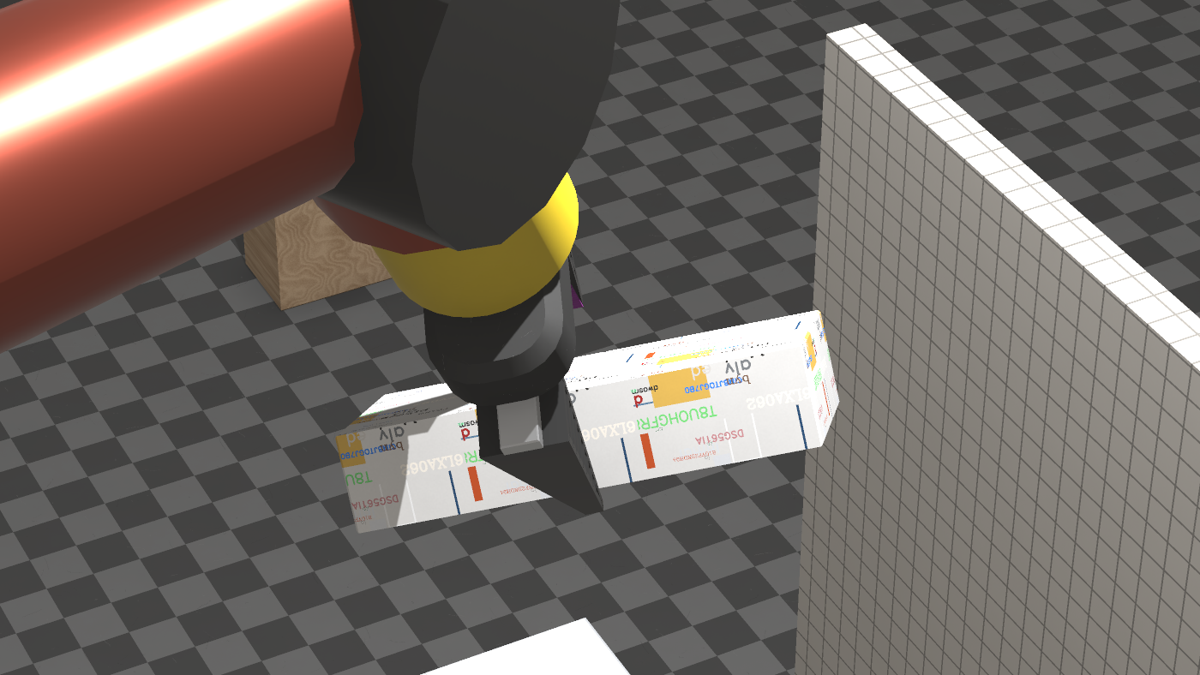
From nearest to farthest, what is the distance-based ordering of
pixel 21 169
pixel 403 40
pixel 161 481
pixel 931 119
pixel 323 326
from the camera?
1. pixel 21 169
2. pixel 403 40
3. pixel 931 119
4. pixel 161 481
5. pixel 323 326

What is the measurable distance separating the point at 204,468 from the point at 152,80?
202.1 centimetres

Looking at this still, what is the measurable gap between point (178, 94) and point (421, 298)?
0.719ft

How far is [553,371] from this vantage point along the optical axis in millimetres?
1040

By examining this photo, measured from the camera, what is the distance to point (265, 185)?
861 mm

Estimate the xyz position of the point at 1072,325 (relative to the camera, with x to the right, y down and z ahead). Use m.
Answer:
(0.190, -0.005, 1.318)

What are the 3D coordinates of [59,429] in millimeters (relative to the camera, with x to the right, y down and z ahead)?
(-473, 81, 2865)

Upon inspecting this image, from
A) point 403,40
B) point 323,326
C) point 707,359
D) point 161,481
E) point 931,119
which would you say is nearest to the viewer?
point 403,40

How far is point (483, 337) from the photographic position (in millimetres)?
1036

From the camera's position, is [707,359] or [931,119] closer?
[707,359]

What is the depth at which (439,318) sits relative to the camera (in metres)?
1.043

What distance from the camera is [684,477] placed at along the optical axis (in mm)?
2812

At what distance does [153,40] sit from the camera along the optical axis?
0.830 m

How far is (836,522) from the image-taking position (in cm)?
157.0

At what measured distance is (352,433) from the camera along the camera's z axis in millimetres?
1153

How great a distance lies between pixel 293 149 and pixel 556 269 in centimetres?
18.6

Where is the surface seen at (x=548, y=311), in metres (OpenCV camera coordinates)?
(-0.016, -0.008, 1.035)

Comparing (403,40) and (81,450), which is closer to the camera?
(403,40)

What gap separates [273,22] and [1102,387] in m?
0.545

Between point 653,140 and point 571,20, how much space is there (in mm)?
2310

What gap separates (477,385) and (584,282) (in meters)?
2.010

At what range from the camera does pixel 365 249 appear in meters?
3.009
